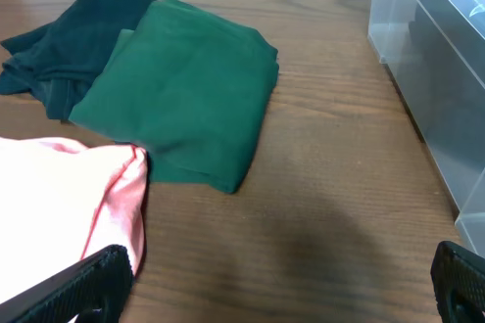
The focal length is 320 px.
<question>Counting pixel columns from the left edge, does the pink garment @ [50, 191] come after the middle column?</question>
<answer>no</answer>
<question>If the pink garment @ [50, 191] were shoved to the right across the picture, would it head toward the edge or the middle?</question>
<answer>the middle</answer>
